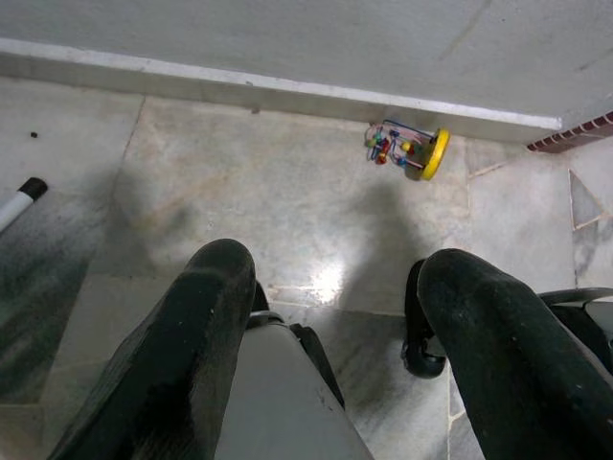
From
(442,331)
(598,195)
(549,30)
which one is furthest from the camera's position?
(598,195)

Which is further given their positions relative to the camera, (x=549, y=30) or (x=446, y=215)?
(x=446, y=215)

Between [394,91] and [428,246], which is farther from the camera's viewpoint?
[428,246]

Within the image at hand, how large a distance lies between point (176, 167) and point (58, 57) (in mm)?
212

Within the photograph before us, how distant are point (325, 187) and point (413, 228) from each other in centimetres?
16.7

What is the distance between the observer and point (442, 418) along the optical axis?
0.633 meters

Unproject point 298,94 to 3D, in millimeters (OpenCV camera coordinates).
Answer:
(-17, -203, 585)

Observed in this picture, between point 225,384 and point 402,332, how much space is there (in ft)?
1.997

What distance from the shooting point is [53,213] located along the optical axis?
592 mm

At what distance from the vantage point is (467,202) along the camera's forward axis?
0.680m

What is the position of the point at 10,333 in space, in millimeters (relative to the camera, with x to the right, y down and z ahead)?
(-440, 153, 568)

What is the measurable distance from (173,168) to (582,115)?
636 mm

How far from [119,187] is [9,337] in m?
0.269

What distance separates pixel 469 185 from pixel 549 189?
0.157 metres

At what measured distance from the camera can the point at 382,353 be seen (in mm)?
636

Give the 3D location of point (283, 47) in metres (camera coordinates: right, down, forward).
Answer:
(-0.033, -0.227, 0.484)

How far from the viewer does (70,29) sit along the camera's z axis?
18.93 inches

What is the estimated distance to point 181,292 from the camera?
0.070 metres

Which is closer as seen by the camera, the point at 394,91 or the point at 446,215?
the point at 394,91

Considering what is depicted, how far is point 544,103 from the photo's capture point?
571mm

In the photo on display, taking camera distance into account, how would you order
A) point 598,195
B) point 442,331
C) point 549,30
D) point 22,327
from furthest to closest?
point 598,195 → point 22,327 → point 549,30 → point 442,331

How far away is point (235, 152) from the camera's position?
63.7cm

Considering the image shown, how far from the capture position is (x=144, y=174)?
0.618m
